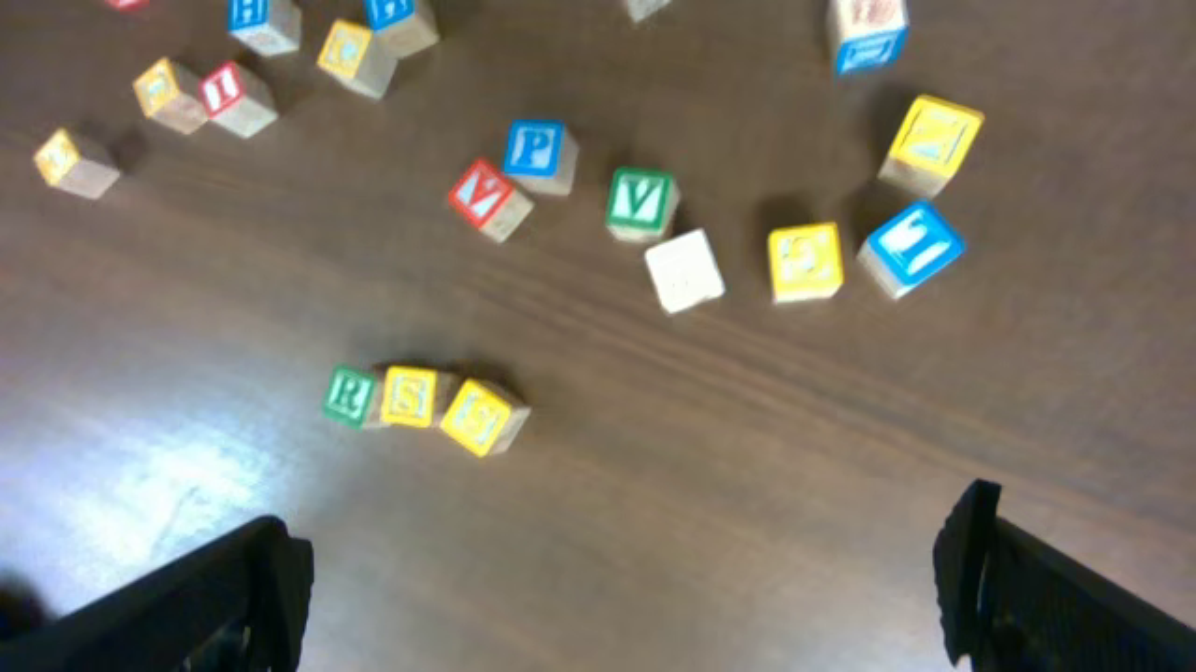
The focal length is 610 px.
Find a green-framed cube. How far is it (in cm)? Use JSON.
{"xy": [645, 195], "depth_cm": 31.2}
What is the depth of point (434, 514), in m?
0.356
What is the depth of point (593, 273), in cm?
34.7
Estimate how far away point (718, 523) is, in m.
0.315
